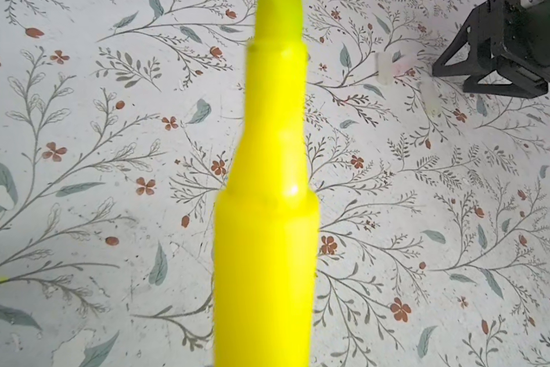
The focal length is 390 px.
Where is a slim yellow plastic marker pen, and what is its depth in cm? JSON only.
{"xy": [266, 207], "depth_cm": 5.2}
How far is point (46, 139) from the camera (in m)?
0.262
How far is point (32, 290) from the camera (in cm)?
22.2
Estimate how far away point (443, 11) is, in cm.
55.3
